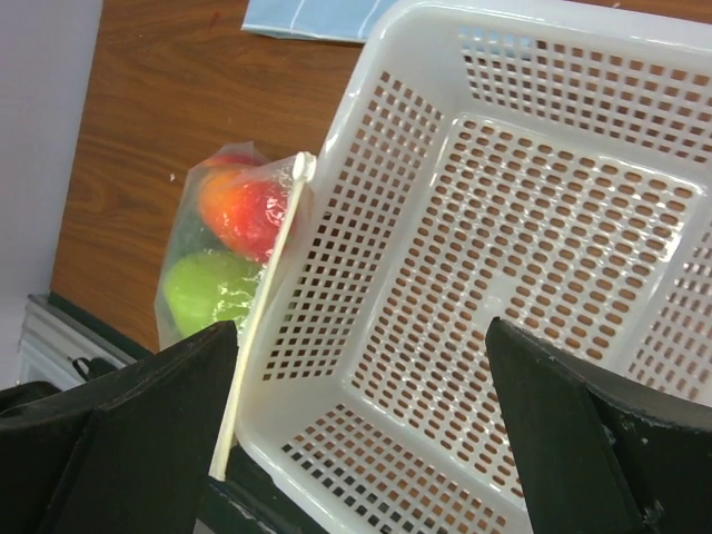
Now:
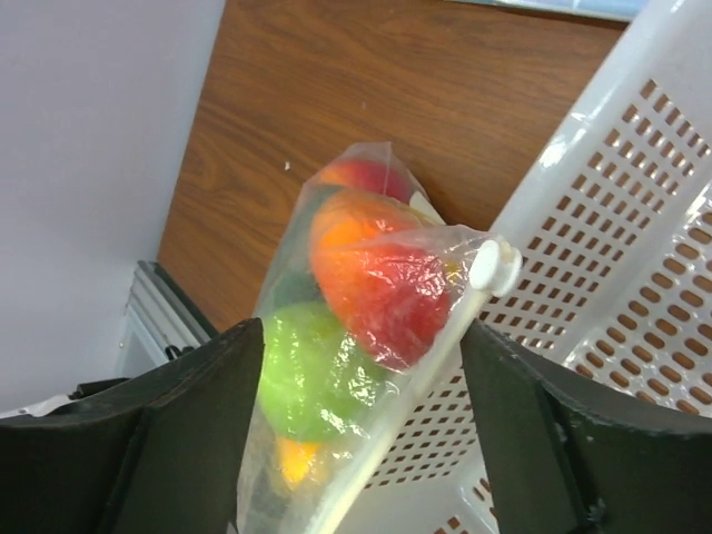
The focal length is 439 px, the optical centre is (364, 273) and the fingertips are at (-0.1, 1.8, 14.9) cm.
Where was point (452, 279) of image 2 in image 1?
[286, 185]
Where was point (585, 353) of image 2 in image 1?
[395, 279]
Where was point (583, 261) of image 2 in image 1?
[383, 191]
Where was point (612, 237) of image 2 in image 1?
[397, 173]
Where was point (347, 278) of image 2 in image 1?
[226, 203]
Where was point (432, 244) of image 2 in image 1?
[273, 169]
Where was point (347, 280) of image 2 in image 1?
[226, 205]
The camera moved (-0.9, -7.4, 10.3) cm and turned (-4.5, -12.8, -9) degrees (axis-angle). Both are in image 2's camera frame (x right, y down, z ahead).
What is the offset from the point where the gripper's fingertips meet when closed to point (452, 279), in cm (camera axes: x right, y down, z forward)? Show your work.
Same point in image 1: (286, 185)
Lens distortion: small
Without the rotation = (286, 185) rotated by (4.5, 12.8, 9) degrees = (402, 146)
Shift in y = 146 − 279 = -133 px
Pixels from centre = 146 − 273 = -127 px
Depth = (focal length × move down − pixels from centre × move ahead) / shift = (439 × (-7.4) − (-127) × 10.3) / (-133) = (-3248.6 − (-1308.1)) / (-133) = -1940.5 / (-133) = 14.6 cm
Right of the camera = (x − centre x) × depth / focal length = (452 − 364) × 14.6 / 439 = 2.9 cm
Down from the camera = (y − centre y) × depth / focal length = (279 − 273) × 14.6 / 439 = 0.2 cm
Offset = (right, down, depth) − fingertips = (2.9, 0.2, 14.6) − (-0.1, 1.8, 14.9) = (3.0, -1.6, -0.3) cm
Between the fingers? maybe
